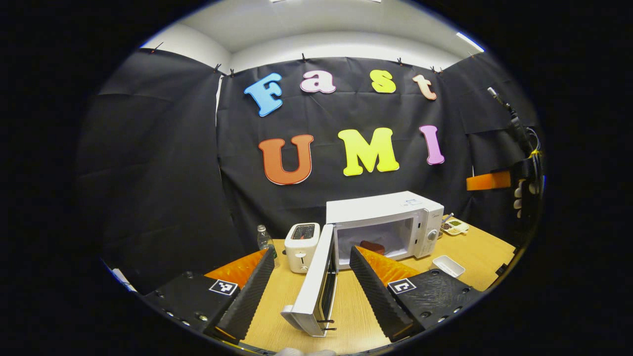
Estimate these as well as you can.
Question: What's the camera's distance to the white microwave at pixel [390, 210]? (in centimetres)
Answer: About 43.8 cm

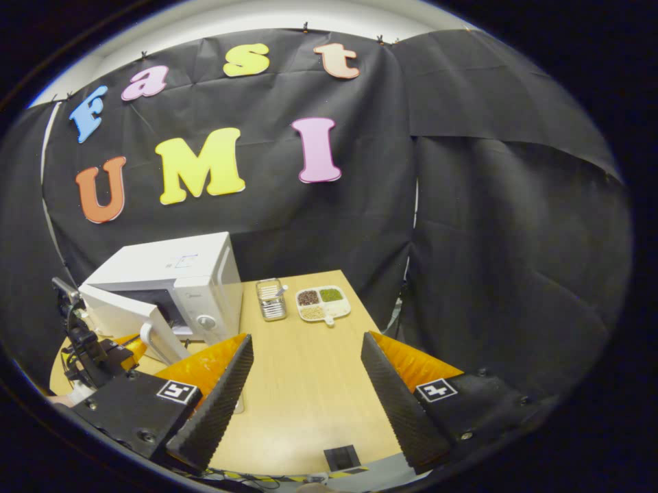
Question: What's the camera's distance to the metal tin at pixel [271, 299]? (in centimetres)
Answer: About 61.7 cm

